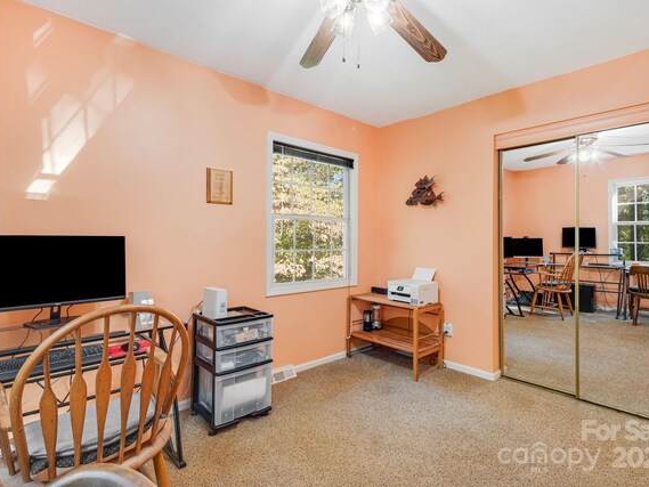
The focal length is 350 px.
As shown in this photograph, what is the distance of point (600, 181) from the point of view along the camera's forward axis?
2.63 metres

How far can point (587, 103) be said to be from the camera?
2.61 meters

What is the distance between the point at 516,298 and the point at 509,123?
5.10 feet

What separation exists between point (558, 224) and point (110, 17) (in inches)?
138

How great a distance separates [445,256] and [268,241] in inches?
68.2

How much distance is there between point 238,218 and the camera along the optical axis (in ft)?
9.69

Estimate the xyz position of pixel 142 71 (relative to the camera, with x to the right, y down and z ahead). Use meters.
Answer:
(-1.25, -1.18, 2.45)

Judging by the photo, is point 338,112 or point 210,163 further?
point 338,112

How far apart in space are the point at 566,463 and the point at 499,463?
0.38 m

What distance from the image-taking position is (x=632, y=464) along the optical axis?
1.92 meters

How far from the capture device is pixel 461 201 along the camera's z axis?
3.35m

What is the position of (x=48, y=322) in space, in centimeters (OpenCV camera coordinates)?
(-150, 43, 196)

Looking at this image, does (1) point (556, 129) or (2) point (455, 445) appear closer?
(2) point (455, 445)

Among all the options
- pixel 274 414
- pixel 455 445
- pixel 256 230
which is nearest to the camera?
pixel 455 445

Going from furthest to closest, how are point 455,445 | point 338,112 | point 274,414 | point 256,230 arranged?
point 338,112 > point 256,230 > point 274,414 > point 455,445

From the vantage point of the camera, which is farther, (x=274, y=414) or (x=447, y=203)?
(x=447, y=203)

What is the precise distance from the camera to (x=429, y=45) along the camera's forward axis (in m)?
1.84

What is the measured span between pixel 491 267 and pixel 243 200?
7.39 ft

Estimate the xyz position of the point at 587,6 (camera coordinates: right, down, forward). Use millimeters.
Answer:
(1504, -1353, 1968)

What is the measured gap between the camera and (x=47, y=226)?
211 centimetres

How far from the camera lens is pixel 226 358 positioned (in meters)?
2.36

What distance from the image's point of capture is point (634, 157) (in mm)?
2490

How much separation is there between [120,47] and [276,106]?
1223 millimetres
